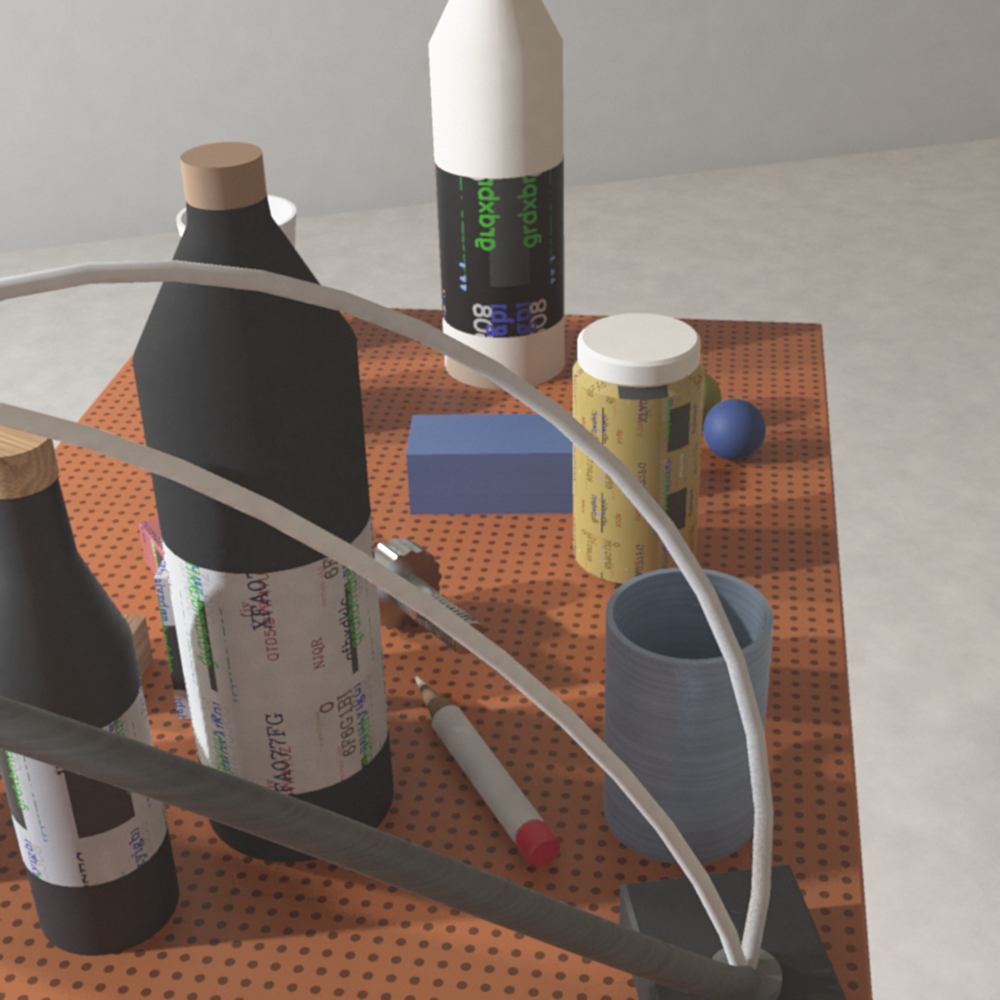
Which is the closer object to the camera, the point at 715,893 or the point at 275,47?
the point at 715,893

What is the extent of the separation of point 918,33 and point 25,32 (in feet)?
6.628

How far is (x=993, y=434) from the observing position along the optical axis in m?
2.475

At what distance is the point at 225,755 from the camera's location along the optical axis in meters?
0.658

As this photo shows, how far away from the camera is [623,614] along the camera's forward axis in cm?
67.1

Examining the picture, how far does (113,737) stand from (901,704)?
1617mm

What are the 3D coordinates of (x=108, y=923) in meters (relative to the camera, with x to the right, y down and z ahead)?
(-0.162, 0.175, 0.629)

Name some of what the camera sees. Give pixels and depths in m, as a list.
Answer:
- mug (682,711): 0.630 m
- marker (491,780): 0.702 m

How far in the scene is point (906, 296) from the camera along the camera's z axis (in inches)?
116.57

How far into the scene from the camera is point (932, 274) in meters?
3.051

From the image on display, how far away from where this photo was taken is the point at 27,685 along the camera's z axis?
1.857ft

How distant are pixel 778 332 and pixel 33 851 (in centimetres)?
72.0

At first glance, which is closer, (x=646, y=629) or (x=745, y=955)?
(x=745, y=955)

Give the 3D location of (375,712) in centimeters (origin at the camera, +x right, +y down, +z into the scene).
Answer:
(-5.5, 9.4, 67.2)

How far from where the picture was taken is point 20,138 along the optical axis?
3.189 m

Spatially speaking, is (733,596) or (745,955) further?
(733,596)

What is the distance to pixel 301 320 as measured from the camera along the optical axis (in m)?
0.572
